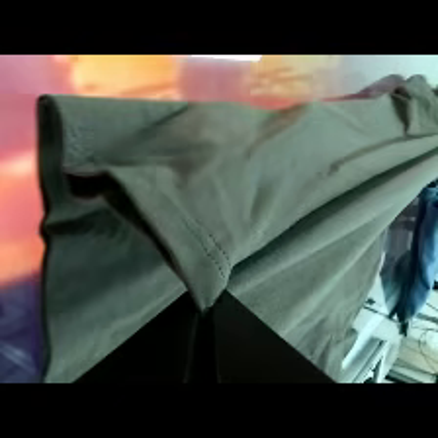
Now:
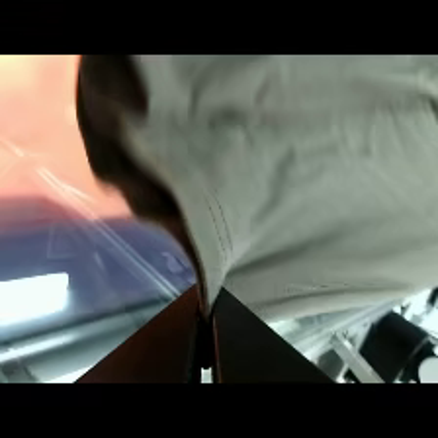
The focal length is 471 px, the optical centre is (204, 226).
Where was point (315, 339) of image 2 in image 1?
out of view
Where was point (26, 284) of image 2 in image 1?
out of view
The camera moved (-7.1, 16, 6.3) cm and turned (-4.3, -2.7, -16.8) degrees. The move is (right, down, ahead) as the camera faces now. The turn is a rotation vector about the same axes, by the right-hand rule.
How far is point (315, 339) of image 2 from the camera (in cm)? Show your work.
Same point in image 1: out of view, so can't triangulate
Depth by eye ≈ 62.9 cm
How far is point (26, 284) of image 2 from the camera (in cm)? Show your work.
Same point in image 1: out of view, so can't triangulate
Depth by eye ≈ 28.1 cm
